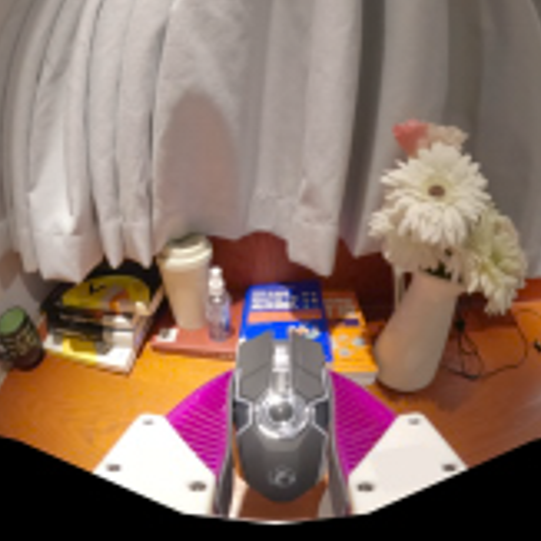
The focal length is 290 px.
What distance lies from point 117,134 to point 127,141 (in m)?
0.02

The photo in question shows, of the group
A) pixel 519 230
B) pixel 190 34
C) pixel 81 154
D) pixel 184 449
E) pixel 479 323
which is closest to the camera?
pixel 184 449

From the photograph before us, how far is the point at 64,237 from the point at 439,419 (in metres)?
0.61

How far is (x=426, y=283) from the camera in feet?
1.14

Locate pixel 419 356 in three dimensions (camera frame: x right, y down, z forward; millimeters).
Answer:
(228, 134, 390)

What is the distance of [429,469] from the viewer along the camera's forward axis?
0.201 ft

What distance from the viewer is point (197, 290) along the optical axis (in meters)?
0.46

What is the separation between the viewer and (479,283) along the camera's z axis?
250 mm

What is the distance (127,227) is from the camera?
1.141 feet

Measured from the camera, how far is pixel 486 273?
24.6cm

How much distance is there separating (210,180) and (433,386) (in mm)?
501

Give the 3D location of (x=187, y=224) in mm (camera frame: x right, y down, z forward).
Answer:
(-127, -71, 430)

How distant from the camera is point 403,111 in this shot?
0.32 metres

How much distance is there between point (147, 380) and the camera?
1.408 feet

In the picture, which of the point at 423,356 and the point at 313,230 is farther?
the point at 423,356

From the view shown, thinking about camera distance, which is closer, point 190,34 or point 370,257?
point 190,34

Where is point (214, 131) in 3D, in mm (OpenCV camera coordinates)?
(-74, -180, 342)

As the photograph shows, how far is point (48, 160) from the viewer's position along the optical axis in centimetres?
28.1

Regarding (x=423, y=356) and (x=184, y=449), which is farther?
(x=423, y=356)

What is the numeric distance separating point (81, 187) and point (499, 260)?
19.94 inches

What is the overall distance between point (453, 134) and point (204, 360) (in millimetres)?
505

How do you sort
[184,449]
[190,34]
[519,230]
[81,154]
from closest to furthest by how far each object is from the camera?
1. [184,449]
2. [190,34]
3. [81,154]
4. [519,230]

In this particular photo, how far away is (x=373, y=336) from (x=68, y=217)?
0.54 metres
